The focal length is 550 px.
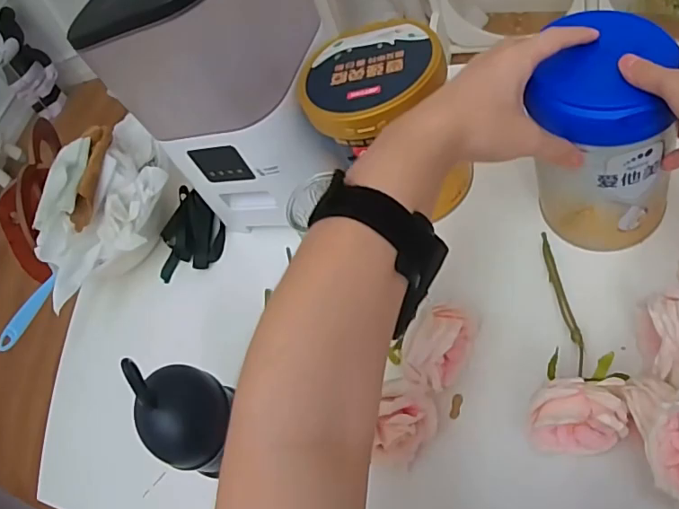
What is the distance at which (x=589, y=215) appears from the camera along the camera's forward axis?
1.423ft

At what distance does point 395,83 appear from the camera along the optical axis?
17.11 inches

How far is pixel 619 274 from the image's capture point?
450 mm

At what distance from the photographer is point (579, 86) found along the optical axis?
34.8 centimetres

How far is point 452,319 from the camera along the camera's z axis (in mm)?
436

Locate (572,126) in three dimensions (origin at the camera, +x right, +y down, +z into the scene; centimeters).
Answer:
(15.6, -9.1, 34.9)

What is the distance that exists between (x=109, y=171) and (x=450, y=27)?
54.49 inches

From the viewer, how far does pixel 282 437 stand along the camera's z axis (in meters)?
0.23

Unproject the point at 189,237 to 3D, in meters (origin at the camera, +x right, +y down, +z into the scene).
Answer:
(-0.186, -0.021, 0.656)

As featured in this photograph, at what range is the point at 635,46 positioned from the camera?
34.3 centimetres

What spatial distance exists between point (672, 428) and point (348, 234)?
25.5 cm

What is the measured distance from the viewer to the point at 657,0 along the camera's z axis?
1.30 m

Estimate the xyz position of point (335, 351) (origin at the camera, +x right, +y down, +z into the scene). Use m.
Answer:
(-0.002, 0.043, 0.248)

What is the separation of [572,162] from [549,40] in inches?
3.57

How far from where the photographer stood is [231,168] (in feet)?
1.76
